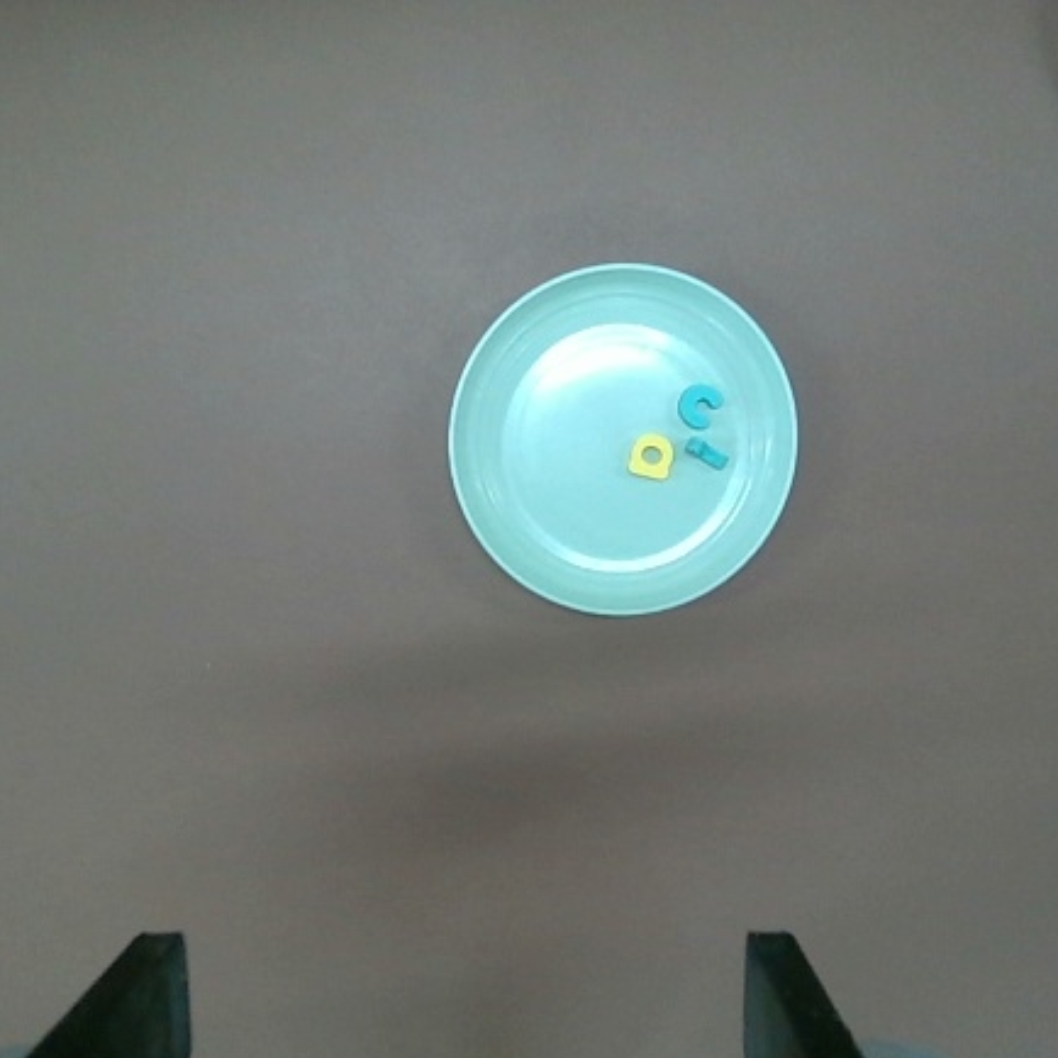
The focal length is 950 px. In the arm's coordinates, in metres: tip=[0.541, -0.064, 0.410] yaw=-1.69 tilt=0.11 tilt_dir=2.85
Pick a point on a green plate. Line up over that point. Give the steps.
Green plate: at (615, 354)
Going straight down, the gripper lands at: (524, 568)
Gap right in the picture ≈ 0.054 m
Gap up in the picture ≈ 0.121 m
Picture right, in the arm's axes = (cos(yaw), sin(yaw)) = (cos(-1.69), sin(-1.69)) = (-0.119, -0.993)
Picture up, in the arm's axes = (-sin(yaw), cos(yaw)) = (0.993, -0.119)
Move = gap right × picture right + gap up × picture up = 0.054 × (-0.119, -0.993) + 0.121 × (0.993, -0.119) = (0.114, -0.068) m
Target = tip + move = (0.541, -0.064) + (0.114, -0.068) = (0.655, -0.132) m
Distance to move = √(0.114² + (-0.068)²) = 0.133 m
Lined up already (within 0.02 m)? 0.133 ≥ 0.02, so no
